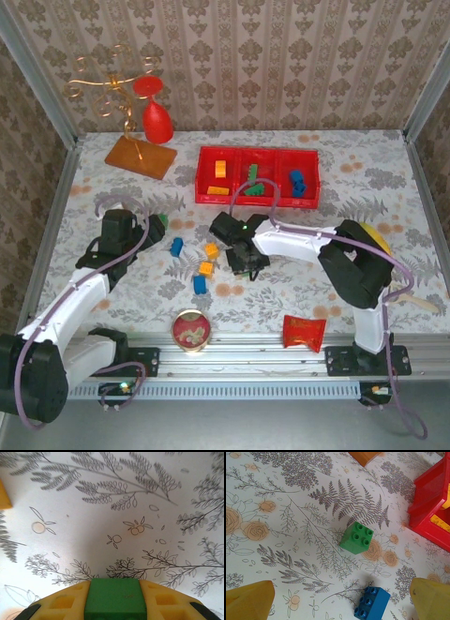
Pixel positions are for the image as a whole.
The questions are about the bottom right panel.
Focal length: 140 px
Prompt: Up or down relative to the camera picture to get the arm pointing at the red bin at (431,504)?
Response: Go up to aim at the red bin at (431,504).

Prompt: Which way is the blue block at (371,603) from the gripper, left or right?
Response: It's right for the blue block at (371,603).

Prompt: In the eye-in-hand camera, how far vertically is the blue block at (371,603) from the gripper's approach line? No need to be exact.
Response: Moving 8 cm down aligns it.

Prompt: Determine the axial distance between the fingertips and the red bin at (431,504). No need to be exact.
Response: About 17 cm along the axis.

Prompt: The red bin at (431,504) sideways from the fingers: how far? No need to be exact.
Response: Around 16 cm right.

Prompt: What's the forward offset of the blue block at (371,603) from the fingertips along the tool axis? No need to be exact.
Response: Around 5 cm to go.

